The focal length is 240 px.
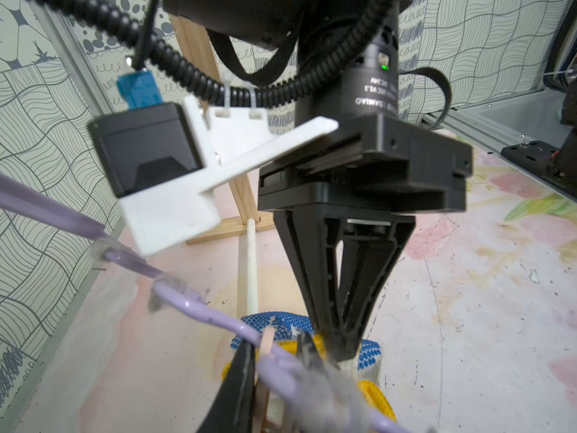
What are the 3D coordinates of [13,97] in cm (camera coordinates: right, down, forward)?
(-39.2, -15.8, 32.1)

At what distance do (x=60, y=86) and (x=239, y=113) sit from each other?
51.9 cm

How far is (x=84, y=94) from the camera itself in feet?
1.49

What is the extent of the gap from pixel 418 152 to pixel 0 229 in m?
0.45

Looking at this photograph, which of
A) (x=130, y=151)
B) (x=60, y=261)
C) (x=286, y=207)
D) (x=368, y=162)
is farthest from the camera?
(x=60, y=261)

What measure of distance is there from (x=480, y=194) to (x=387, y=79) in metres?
0.37

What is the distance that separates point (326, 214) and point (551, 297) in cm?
31.0

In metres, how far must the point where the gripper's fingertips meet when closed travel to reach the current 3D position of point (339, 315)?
0.04

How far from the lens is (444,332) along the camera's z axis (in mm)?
254

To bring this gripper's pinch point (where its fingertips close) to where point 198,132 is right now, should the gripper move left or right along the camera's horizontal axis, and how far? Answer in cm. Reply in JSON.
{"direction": "left", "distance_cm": 2.7}

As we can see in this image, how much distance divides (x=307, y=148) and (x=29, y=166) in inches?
17.24

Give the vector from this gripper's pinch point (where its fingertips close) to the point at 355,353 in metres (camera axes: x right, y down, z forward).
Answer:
(0.041, 0.020, 0.038)

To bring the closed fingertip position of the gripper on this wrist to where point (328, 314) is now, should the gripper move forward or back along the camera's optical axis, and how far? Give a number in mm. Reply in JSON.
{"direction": "forward", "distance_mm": 28}

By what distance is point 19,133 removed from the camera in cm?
32.1

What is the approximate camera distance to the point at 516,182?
0.40 m

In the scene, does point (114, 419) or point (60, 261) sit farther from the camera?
point (60, 261)

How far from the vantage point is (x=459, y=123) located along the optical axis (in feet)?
1.85

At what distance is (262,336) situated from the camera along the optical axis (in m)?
0.09

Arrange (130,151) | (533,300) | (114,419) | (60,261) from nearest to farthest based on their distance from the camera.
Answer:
(130,151) < (114,419) < (533,300) < (60,261)

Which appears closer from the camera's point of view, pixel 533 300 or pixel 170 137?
pixel 170 137

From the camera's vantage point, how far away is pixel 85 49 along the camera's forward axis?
43.8 cm

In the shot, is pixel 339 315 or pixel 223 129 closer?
pixel 223 129

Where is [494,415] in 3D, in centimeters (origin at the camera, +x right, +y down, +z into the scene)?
(16.3, 14.7, 20.6)

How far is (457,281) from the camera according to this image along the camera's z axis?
0.955 feet

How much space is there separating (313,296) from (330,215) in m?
0.04

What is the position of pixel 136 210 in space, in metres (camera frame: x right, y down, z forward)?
(-0.050, -0.002, 0.077)

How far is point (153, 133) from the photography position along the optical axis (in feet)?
0.26
